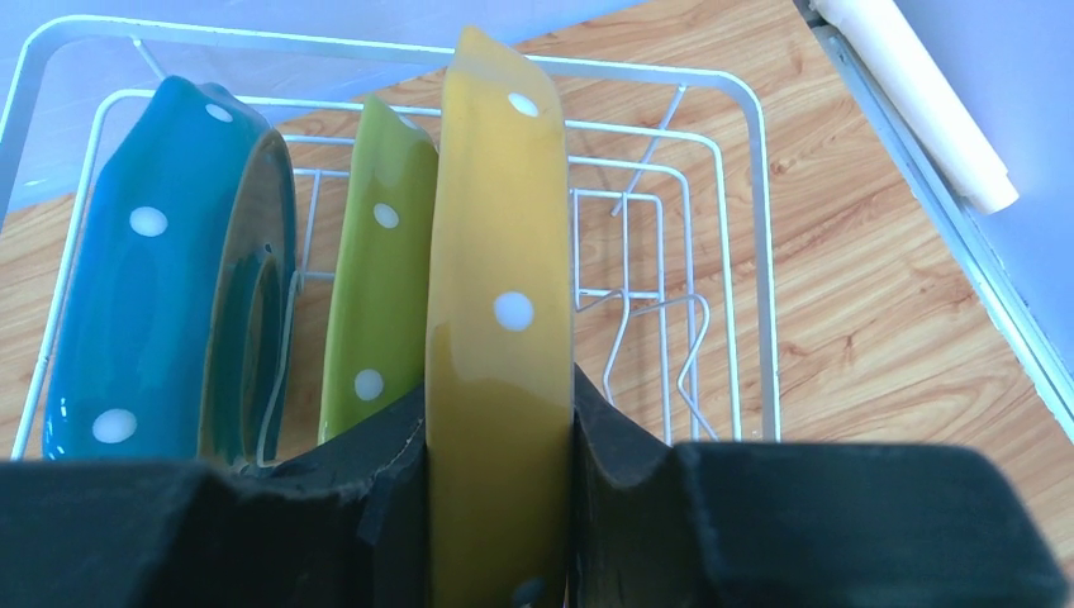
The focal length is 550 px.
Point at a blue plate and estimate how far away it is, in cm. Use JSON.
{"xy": [166, 361], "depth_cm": 12.1}
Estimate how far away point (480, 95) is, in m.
0.101
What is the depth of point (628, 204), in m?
0.352
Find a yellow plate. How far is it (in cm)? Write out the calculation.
Location: (498, 338)
Opposite edges: (428, 317), (570, 317)
Span in the image = 570 - 428 = 142 px
True span ≈ 2.4 cm
Distance from the camera = focal length × true span / span in the image = 550 × 2.4 / 142 = 9.3 cm
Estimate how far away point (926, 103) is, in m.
0.394
